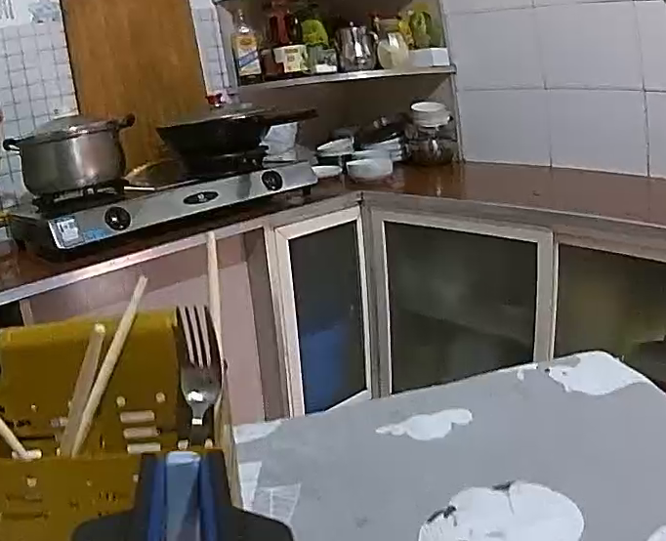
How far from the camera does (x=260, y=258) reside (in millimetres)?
1428

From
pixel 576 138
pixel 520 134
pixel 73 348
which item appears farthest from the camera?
pixel 520 134

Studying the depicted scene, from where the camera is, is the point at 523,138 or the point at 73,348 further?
the point at 523,138

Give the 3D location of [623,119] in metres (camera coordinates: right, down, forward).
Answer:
(0.868, -0.435, 1.574)

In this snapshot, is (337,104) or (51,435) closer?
(51,435)

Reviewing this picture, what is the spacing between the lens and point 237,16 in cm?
191.8

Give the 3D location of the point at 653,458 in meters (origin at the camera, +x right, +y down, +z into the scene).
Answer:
(0.260, 0.135, 0.407)

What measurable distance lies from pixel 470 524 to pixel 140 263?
39.63 inches

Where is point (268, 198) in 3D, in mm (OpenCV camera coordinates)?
(-160, -180, 1498)

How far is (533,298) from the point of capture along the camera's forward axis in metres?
1.323

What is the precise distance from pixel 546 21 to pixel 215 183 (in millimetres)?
1130

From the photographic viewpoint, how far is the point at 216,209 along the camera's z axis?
1.402 m

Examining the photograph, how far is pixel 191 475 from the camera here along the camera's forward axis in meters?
0.115

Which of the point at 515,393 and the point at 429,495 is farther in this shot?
the point at 515,393

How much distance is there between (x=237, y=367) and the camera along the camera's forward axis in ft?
4.865

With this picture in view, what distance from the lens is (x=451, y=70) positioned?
192.4 cm

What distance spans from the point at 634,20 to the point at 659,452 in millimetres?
1465

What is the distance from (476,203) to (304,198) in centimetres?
44.0

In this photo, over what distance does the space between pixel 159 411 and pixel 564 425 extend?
1.082 feet

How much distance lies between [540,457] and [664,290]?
87.7 cm

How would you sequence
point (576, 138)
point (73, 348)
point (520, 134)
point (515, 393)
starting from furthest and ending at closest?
point (520, 134), point (576, 138), point (515, 393), point (73, 348)

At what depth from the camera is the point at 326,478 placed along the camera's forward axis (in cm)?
42.0

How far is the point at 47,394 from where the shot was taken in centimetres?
30.7
